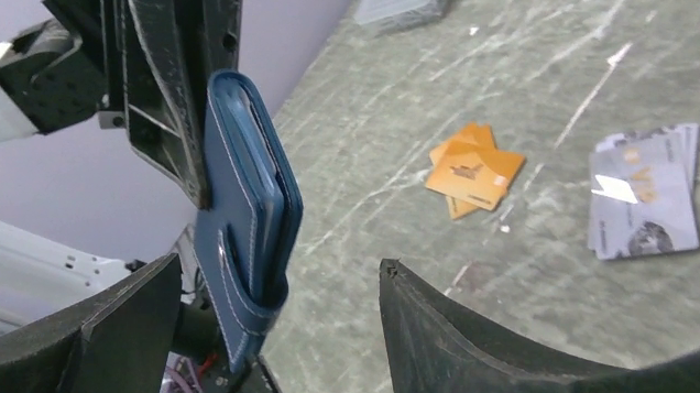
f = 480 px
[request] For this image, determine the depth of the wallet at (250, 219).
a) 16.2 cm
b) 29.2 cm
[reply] a
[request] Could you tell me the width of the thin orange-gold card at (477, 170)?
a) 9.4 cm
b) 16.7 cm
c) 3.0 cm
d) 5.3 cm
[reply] d
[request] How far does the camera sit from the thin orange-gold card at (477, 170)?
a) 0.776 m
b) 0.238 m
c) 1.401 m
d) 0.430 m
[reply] d
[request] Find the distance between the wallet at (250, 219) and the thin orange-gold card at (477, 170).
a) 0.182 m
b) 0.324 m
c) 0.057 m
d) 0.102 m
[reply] b
